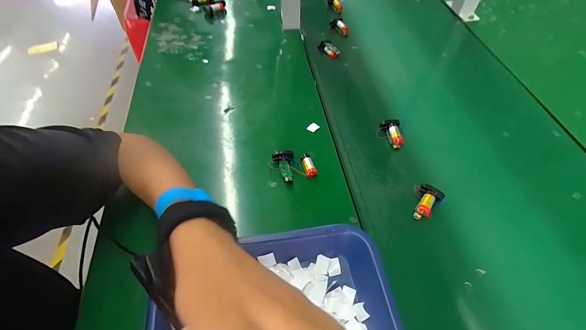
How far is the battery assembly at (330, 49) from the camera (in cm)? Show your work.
Opposite edges: (319, 42), (338, 55)
Physical size ≈ 5.1 cm
Size in pixels = √((338 − 319)² + (55 − 42)²) = 23 px
Focal length ≈ 280 px
Distance from the camera = focal length × physical size / size in pixels = 280 × 5.1 / 23 = 62.1 cm
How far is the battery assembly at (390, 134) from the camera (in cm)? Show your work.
Opposite edges: (394, 119), (394, 149)
Physical size ≈ 5.0 cm
Size in pixels = 149 − 119 = 30 px
Distance from the camera = focal length × physical size / size in pixels = 280 × 5.0 / 30 = 46.7 cm
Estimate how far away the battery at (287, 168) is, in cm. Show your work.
Opposite edges: (267, 165), (314, 165)
Physical size ≈ 7.1 cm
Size in pixels = 314 − 267 = 47 px
Distance from the camera = focal length × physical size / size in pixels = 280 × 7.1 / 47 = 42.3 cm
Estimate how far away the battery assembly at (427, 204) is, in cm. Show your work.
Opposite edges: (426, 183), (426, 218)
Physical size ≈ 4.8 cm
Size in pixels = 218 − 183 = 35 px
Distance from the camera = focal length × physical size / size in pixels = 280 × 4.8 / 35 = 38.4 cm
